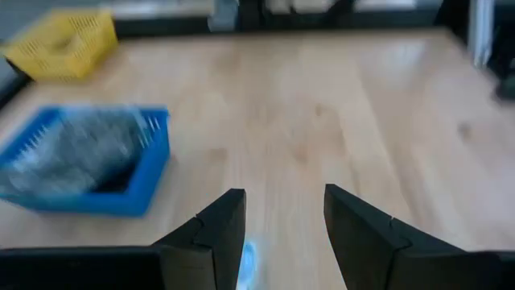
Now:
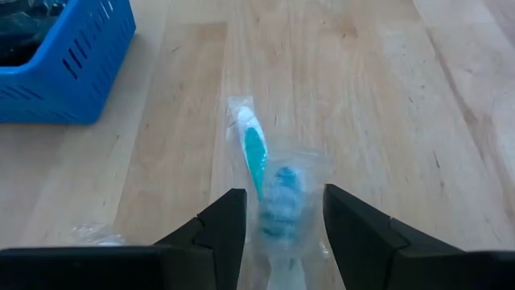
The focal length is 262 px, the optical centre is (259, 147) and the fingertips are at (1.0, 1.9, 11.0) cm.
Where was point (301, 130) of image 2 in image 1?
[268, 226]
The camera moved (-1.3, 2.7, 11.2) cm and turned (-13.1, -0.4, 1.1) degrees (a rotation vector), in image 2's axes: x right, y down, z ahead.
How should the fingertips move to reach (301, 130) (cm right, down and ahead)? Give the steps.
In image 1: (268, 226)
Lens distortion: small
Without the rotation = (268, 226) rotated by (13.1, 0.4, -1.1) degrees = (270, 164)
Shift in y = 164 - 130 = 34 px
Pixels from centre = 164 - 147 = 17 px
Depth = (focal length * move down - pixels from centre * move ahead) / shift = (262 * 2.7 - 17 * 11.2) / 34 = (707.4 - 190.4) / 34 = 517 / 34 = 15.2 cm
Right of the camera = (x - centre x) * depth / focal length = (301 - 259) * 15.2 / 262 = 2.4 cm
Down from the camera = (y - centre y) * depth / focal length = (130 - 147) * 15.2 / 262 = -1.0 cm
Offset = (right, down, depth) - fingertips = (2.4, -1.0, 15.2) - (1.0, 1.9, 11.0) = (1.4, -2.9, 4.2) cm
Between the fingers? no
